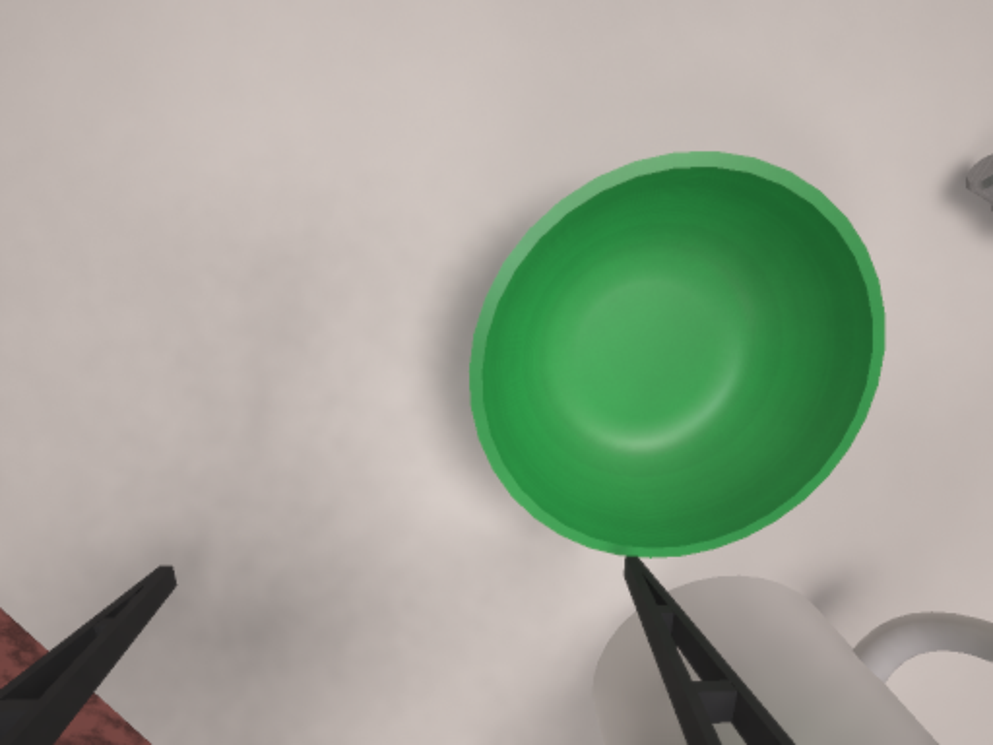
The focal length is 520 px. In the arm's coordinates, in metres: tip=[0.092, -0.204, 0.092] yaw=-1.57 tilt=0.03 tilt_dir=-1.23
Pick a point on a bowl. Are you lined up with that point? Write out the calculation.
Bowl: pixel (677, 354)
Spot straight below the gripper: (414, 503)
Offset right in the image ~ 0.075 m
Offset up in the image ~ 0.046 m
Image right, in the arm's axes = (cos(yaw), sin(yaw)) = (cos(-1.57), sin(-1.57)) = (0.001, -1.000)
Image up, in the arm's axes = (-sin(yaw), cos(yaw)) = (1.000, 0.001)
Move = offset right * image right + offset up * image up = 0.075 * (0.001, -1.000) + 0.046 * (1.000, 0.001) = (0.046, -0.075) m
Goal = tip + move = (0.092, -0.204) + (0.046, -0.075) = (0.138, -0.279) m
Length of the move = sqrt(0.046**2 + (-0.075)**2) = 0.088 m
Lined up (within 0.02 m)? 0.088 >= 0.02, so no
